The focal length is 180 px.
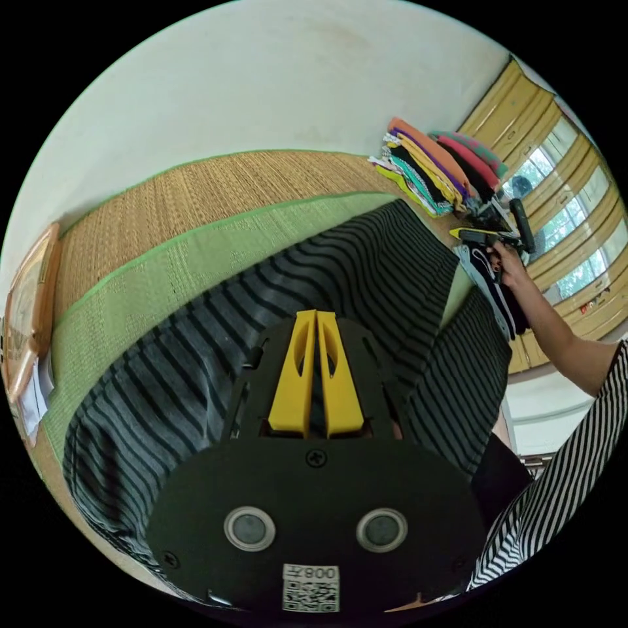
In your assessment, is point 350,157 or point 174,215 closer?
point 174,215

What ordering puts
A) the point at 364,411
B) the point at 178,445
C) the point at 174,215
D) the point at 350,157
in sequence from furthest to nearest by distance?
the point at 350,157 > the point at 174,215 > the point at 178,445 > the point at 364,411

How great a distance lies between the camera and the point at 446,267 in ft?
1.42

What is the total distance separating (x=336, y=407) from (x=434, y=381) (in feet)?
0.99

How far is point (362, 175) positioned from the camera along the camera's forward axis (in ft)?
1.73

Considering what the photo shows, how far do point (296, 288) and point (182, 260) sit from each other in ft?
0.64

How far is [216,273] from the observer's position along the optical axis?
24.8 cm

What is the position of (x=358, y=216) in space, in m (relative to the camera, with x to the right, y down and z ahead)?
(0.090, -0.231, 0.373)

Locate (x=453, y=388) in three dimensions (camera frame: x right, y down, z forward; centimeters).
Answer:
(26.7, 13.6, 28.8)

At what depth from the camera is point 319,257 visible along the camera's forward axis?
26.8 centimetres

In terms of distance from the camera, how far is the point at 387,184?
1.863 ft

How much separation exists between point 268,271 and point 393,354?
0.22m

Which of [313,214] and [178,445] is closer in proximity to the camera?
[178,445]

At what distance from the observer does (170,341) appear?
184mm

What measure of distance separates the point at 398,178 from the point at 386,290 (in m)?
0.62

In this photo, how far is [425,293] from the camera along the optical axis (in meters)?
0.34

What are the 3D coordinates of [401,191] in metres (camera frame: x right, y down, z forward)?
(0.335, -0.508, 0.587)

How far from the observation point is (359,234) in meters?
0.31

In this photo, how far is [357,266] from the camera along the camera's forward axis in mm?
279

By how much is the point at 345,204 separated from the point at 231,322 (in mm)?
393

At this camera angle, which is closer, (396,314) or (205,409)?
(205,409)

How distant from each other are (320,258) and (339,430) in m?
0.24

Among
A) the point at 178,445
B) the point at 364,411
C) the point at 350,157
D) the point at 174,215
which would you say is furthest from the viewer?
the point at 350,157
